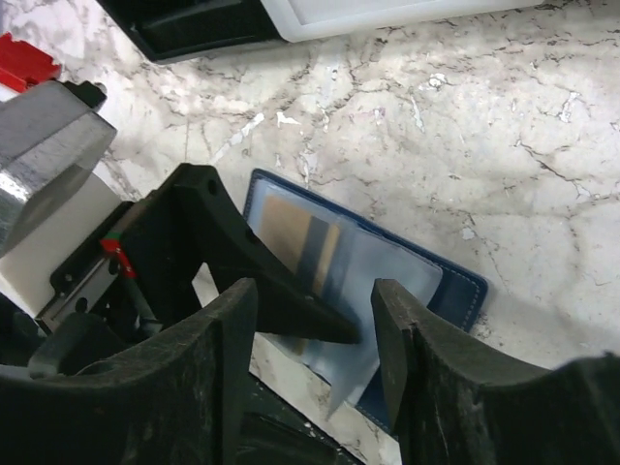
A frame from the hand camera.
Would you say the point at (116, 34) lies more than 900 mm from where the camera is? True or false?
false
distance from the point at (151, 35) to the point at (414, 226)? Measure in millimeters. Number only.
199
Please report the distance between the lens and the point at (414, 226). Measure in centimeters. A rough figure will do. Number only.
21
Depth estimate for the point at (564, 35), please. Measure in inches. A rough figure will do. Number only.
6
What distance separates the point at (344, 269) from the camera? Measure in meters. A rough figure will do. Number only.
0.23
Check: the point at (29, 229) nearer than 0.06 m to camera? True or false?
false
